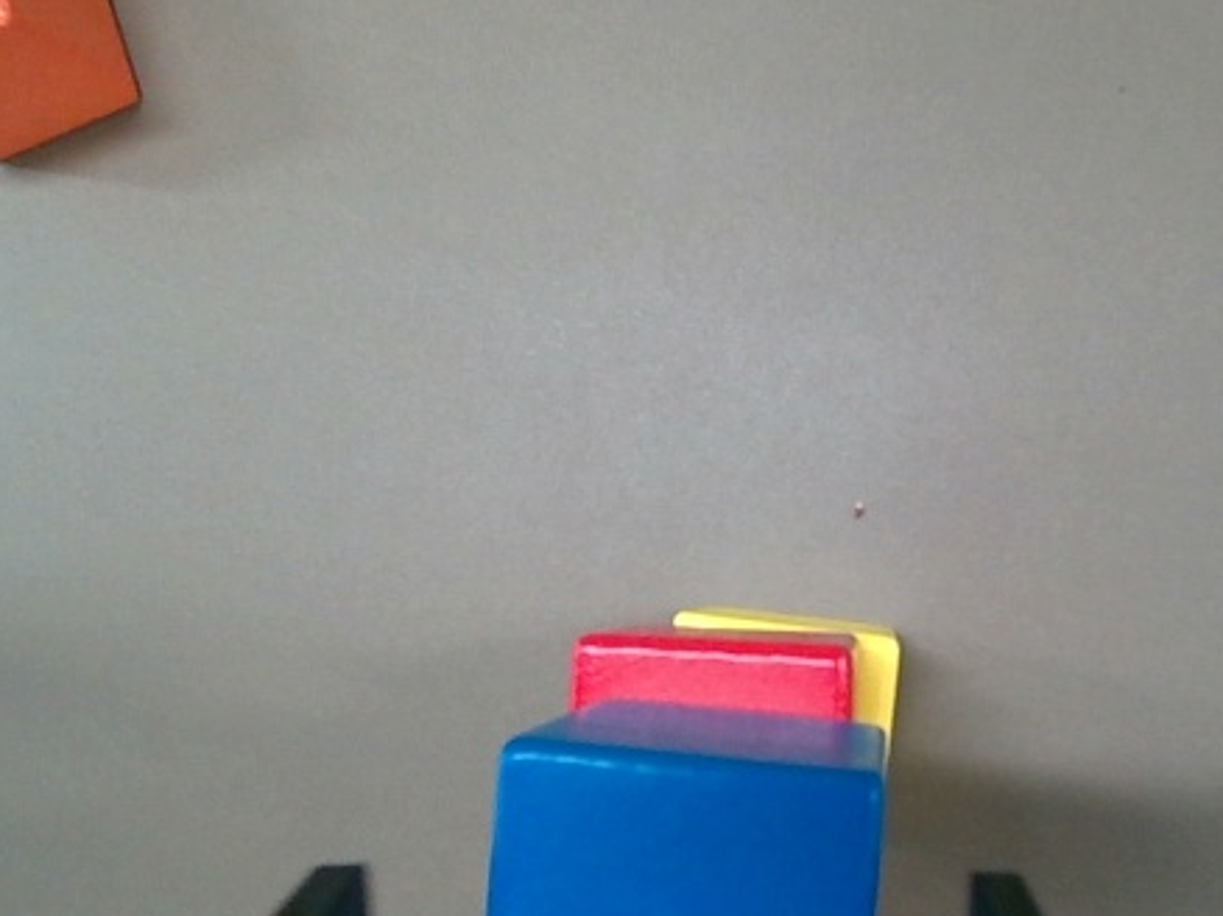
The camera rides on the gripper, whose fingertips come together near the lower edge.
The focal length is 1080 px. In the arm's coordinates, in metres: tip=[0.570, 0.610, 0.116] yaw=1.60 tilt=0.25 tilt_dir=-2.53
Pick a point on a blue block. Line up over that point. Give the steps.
Blue block: at (685, 855)
Spot straight below the gripper: (681, 905)
Error right in the picture: about 0.006 m
Error up in the picture: about 0.014 m
Picture right, in the arm's axes = (cos(yaw), sin(yaw)) = (cos(1.60), sin(1.60)) = (-0.029, 1.000)
Picture up, in the arm's axes = (-sin(yaw), cos(yaw)) = (-1.000, -0.029)
Move = error right * picture right + error up * picture up = 0.006 * (-0.029, 1.000) + 0.014 * (-1.000, -0.029) = (-0.014, 0.006) m
Goal = tip + move = (0.570, 0.610) + (-0.014, 0.006) = (0.556, 0.616) m
Distance to move = sqrt((-0.014)^2 + 0.006^2) = 0.015 m
Lined up before the move (within 0.02 m)? 0.015 < 0.02, so yes
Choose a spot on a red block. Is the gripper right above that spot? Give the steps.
Red block: at (755, 674)
Spot straight below the gripper: (681, 905)
Error right in the picture: about 0.009 m
Error up in the picture: about 0.034 m
Picture right, in the arm's axes = (cos(yaw), sin(yaw)) = (cos(1.60), sin(1.60)) = (-0.029, 1.000)
Picture up, in the arm's axes = (-sin(yaw), cos(yaw)) = (-1.000, -0.029)
Move = error right * picture right + error up * picture up = 0.009 * (-0.029, 1.000) + 0.034 * (-1.000, -0.029) = (-0.034, 0.008) m
Goal = tip + move = (0.570, 0.610) + (-0.034, 0.008) = (0.536, 0.618) m
Distance to move = sqrt((-0.034)^2 + 0.008^2) = 0.035 m
Lined up (within 0.02 m)? 0.035 >= 0.02, so no
